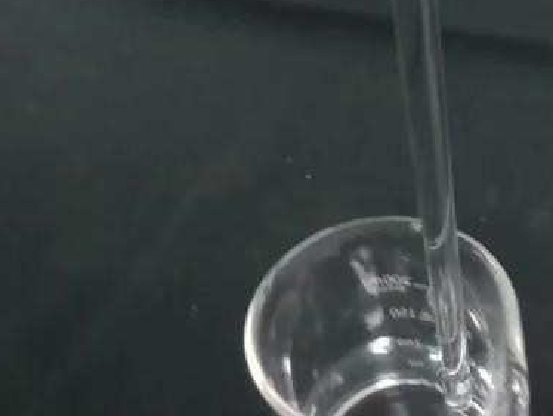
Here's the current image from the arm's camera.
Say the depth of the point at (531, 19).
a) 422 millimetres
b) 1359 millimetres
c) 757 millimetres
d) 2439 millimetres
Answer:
a)
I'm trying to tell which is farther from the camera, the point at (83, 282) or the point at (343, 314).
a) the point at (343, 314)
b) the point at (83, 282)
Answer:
b)
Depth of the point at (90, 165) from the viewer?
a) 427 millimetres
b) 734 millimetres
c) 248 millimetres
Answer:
a)
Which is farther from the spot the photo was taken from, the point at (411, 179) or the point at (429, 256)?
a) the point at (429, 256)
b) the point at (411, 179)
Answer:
b)
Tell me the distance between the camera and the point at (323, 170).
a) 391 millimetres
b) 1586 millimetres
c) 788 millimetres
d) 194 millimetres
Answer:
a)
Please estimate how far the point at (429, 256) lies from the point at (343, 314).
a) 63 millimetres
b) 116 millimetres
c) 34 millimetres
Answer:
c)
